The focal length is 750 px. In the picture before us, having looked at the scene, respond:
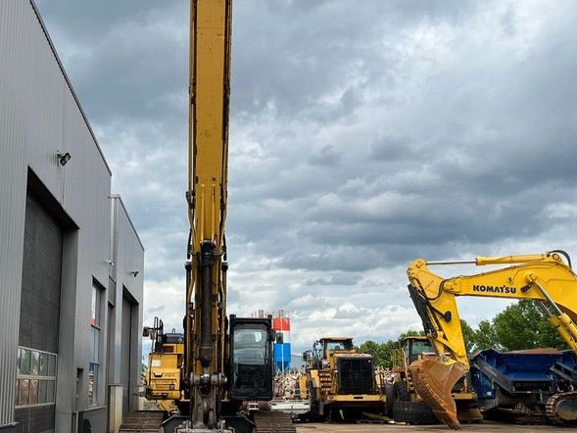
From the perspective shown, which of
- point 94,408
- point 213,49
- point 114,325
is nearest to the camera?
point 213,49

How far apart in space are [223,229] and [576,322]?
2094cm

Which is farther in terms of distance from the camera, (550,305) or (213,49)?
(550,305)

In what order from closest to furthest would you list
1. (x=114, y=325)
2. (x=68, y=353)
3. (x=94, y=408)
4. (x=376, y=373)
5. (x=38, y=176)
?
(x=38, y=176) < (x=68, y=353) < (x=94, y=408) < (x=114, y=325) < (x=376, y=373)

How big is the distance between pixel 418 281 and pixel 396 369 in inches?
260

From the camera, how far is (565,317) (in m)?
28.6

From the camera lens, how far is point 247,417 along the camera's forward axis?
14.8 metres

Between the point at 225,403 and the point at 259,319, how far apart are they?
5.89 ft

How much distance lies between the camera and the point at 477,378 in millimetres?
30586

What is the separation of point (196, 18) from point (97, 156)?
533 inches

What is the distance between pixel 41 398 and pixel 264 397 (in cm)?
635

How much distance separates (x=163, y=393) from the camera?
840 inches

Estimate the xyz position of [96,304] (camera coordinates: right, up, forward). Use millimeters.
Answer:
(-6439, -2939, 24563)

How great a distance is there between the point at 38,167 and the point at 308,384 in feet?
78.9

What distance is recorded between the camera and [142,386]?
36254mm

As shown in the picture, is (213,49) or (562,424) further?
(562,424)

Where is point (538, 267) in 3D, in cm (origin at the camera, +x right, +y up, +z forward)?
(937, -194, 2881)

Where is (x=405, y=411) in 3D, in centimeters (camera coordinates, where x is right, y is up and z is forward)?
(476, -804, 3100)

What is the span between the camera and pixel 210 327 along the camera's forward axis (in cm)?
1054

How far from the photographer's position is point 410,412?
30.9 metres

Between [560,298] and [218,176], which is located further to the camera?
[560,298]

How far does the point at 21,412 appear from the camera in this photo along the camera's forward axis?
1559 cm

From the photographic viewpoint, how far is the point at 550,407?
28.0 metres
